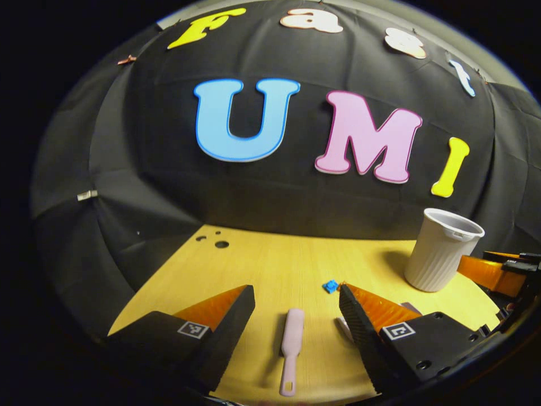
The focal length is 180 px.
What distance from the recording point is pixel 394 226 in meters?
0.567

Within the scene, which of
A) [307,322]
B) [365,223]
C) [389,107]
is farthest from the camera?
[365,223]

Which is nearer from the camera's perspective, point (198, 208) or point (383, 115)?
point (383, 115)

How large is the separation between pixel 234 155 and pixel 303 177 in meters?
0.220

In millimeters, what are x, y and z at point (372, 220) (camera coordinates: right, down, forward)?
(360, 70, 565)

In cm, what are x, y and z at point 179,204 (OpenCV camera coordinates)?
(-34.5, 0.4, 62.0)

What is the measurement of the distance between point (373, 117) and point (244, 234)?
624mm

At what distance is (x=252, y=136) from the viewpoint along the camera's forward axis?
0.479 m

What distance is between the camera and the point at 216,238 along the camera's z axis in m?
0.618

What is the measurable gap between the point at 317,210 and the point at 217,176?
13.78 inches

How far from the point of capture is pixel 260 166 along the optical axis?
0.531 metres

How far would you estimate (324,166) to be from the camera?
1.642 ft

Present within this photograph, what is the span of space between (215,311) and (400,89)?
707 mm

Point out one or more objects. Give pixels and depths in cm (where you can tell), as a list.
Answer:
- small pink broom (292, 347)
- white ribbed garbage bin (442, 251): 26.9 cm
- pale wooden desktop (276, 265): 48.7 cm

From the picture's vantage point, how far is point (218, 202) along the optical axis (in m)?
0.604

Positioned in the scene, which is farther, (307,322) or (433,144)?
(433,144)

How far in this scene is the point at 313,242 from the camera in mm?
611

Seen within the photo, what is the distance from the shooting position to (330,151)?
1.582 feet
